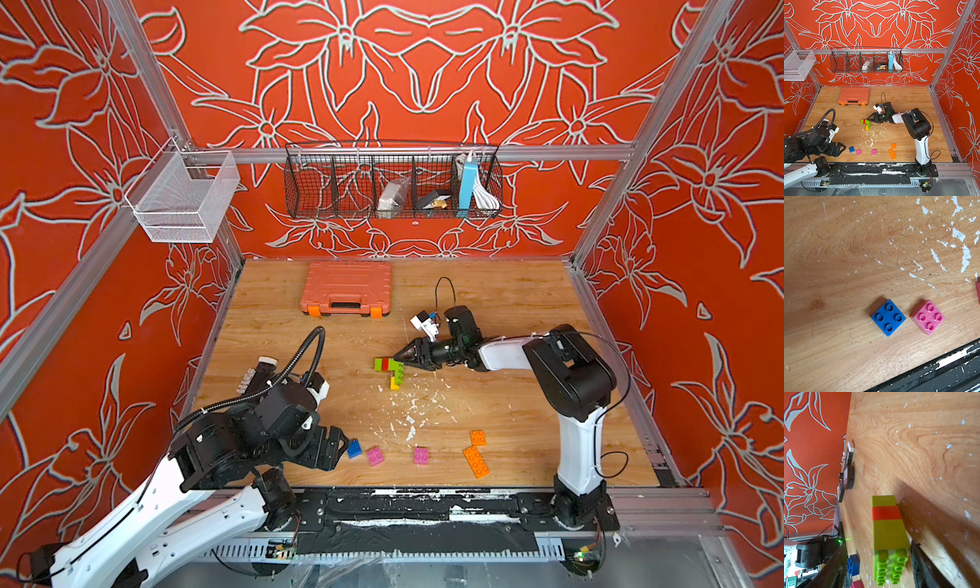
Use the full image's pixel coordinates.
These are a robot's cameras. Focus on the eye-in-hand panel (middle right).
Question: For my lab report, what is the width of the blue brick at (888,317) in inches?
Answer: 1.3 inches

